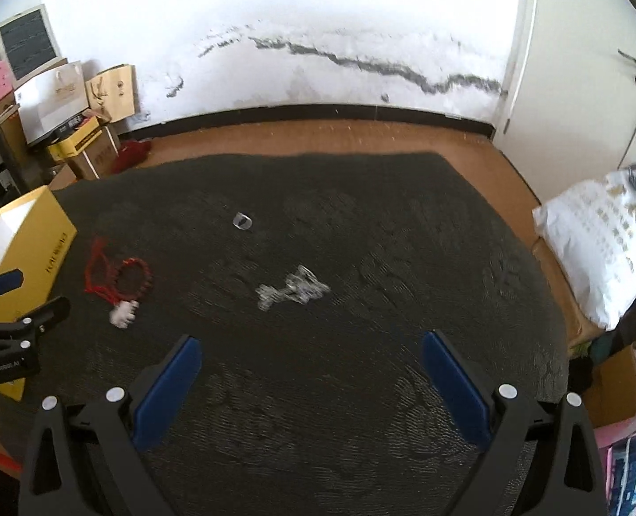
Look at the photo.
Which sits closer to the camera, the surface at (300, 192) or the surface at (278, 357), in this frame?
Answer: surface at (278, 357)
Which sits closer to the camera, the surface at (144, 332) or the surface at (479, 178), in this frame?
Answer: surface at (144, 332)
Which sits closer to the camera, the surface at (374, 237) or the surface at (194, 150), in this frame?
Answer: surface at (374, 237)
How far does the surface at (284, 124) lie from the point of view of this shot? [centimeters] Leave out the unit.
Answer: 140.3
